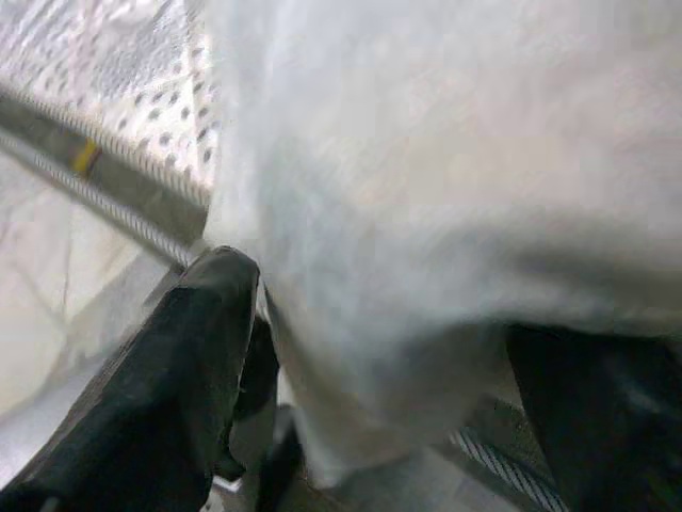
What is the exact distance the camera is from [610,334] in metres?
0.058

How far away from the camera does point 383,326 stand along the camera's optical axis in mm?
70

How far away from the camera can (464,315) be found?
0.203ft

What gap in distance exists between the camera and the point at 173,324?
2.48 inches

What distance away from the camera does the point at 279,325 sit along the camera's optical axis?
0.097m

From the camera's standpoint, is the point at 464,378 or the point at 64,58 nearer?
the point at 464,378

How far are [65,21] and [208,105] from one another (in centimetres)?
21.5

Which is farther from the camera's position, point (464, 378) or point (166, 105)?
point (166, 105)

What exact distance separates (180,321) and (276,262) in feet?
0.096

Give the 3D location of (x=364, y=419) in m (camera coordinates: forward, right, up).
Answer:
(0.099, 0.005, -0.039)

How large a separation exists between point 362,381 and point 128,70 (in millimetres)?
322

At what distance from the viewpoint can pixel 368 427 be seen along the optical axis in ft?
0.343

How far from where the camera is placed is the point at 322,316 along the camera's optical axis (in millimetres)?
80

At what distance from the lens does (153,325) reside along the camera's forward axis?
6.3 centimetres

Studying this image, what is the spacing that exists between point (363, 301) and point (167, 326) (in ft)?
0.099

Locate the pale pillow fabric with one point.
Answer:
(427,214)

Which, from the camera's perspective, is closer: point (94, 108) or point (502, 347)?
point (502, 347)

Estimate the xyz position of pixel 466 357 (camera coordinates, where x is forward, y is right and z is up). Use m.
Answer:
(0.072, 0.021, -0.018)
